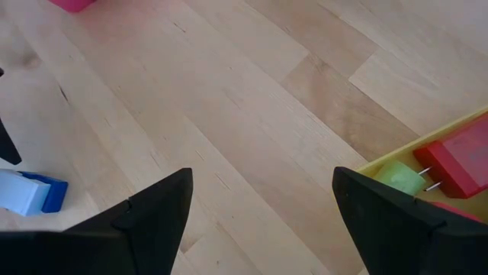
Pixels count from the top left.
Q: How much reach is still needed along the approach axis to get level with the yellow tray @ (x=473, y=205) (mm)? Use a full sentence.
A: The approach depth from the fingertips to the yellow tray @ (x=473, y=205) is about 71 mm.
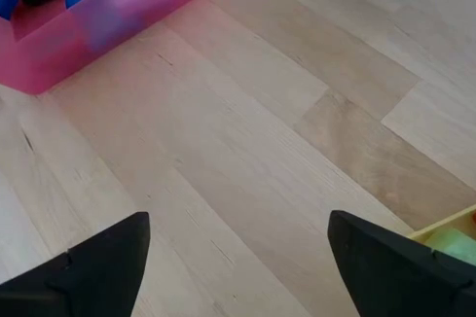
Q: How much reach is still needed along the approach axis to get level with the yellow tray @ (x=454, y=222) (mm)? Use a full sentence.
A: The approach depth from the fingertips to the yellow tray @ (x=454, y=222) is about 90 mm.
